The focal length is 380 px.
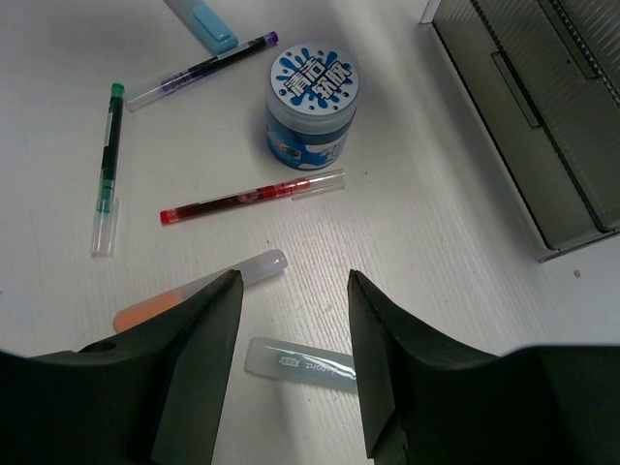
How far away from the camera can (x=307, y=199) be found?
0.296m

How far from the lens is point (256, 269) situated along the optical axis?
0.865 feet

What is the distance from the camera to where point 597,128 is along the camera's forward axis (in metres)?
0.228

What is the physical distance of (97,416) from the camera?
0.055 meters

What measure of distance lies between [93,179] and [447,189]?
0.277 metres

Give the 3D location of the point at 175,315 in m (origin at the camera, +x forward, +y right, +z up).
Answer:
(0.098, -0.035, -0.020)

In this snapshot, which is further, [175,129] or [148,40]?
[148,40]

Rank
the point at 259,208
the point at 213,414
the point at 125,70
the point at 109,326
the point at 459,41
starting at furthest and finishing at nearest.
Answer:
the point at 459,41 > the point at 125,70 > the point at 259,208 > the point at 109,326 > the point at 213,414

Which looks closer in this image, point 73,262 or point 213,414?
point 213,414

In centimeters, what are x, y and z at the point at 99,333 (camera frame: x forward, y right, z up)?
(25.1, -14.1, -6.4)

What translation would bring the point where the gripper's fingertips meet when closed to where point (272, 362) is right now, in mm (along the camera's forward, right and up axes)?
(101, -19, -66)

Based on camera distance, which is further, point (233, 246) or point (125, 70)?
point (125, 70)

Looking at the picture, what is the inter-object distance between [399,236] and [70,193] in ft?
0.819

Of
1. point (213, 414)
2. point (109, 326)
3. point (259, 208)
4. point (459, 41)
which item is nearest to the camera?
point (213, 414)

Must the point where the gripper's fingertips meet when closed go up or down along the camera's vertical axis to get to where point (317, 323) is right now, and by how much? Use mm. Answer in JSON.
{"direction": "down", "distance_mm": 43}

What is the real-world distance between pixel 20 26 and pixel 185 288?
27.1 centimetres

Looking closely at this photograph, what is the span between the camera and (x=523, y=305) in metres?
0.288

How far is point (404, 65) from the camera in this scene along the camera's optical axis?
0.347 meters

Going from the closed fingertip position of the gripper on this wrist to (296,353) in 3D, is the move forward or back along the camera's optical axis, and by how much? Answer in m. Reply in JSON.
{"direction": "forward", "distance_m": 0.102}

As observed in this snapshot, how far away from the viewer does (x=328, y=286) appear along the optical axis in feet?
0.910

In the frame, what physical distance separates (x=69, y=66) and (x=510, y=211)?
0.384m

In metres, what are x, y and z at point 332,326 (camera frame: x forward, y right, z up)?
(0.269, 0.016, -0.063)

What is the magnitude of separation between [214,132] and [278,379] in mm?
196

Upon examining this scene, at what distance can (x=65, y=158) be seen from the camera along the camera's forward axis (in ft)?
0.938

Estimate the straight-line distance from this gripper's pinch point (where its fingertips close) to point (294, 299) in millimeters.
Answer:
125

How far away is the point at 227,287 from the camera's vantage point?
0.410 feet

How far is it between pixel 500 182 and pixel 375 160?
109mm
